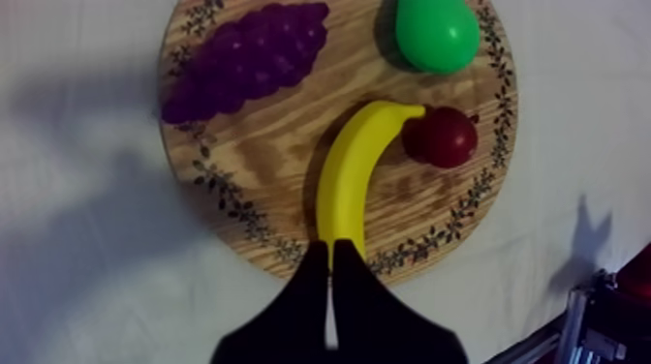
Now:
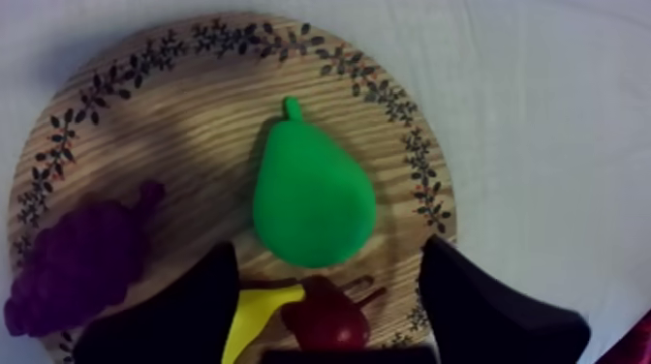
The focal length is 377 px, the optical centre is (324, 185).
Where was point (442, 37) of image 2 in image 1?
out of view
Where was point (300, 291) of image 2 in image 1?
[422, 108]
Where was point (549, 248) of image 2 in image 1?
[579, 129]
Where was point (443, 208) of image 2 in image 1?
[507, 67]
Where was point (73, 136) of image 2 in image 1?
out of view
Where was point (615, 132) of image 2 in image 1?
[617, 52]
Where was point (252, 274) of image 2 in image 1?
[380, 96]
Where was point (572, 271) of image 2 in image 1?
[597, 158]
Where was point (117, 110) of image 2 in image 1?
out of view
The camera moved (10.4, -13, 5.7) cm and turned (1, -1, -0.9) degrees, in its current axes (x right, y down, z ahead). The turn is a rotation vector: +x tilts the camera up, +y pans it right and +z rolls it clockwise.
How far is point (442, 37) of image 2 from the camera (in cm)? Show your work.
Same point in image 1: out of view, so can't triangulate
Estimated depth ≈ 27.7 cm
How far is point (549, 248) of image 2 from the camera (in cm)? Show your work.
Same point in image 1: (579, 129)
Lens distortion: too large to triangulate
Estimated depth ≈ 35.0 cm
